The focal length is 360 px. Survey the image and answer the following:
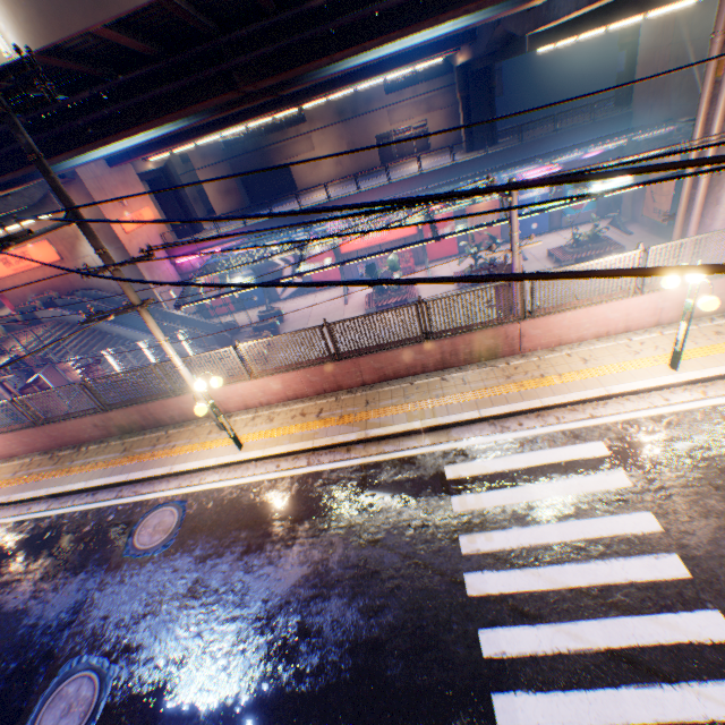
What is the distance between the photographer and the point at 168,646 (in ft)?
21.0

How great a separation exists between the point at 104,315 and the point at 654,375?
1249cm

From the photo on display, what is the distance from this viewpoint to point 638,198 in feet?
87.6

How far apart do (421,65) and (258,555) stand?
35.1m

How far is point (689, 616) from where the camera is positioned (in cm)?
489

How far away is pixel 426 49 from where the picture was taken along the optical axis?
76.1 ft

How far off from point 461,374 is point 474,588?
17.2 ft

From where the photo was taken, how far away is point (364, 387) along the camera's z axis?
34.1ft

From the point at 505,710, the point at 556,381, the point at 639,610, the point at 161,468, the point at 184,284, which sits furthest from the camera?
the point at 161,468

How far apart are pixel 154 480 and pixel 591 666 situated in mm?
10191

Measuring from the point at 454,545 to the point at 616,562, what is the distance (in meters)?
2.45

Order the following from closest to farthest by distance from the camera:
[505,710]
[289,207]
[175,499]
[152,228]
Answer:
1. [505,710]
2. [175,499]
3. [152,228]
4. [289,207]

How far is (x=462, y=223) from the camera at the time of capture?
98.5 feet

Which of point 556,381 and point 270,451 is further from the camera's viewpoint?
point 270,451

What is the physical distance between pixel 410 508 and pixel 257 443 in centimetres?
459

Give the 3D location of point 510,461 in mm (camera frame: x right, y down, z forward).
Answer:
(3060, 2052, 7504)

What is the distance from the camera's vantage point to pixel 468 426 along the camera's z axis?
336 inches

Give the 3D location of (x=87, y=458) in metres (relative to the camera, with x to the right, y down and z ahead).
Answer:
(-8.62, 3.00, 11.38)

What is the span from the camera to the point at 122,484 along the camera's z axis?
33.3 ft

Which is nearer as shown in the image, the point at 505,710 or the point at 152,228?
the point at 505,710

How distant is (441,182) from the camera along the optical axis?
1106 inches

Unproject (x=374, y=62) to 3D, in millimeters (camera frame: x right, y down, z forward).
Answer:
(525, -13225, 16000)

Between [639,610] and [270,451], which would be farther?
[270,451]
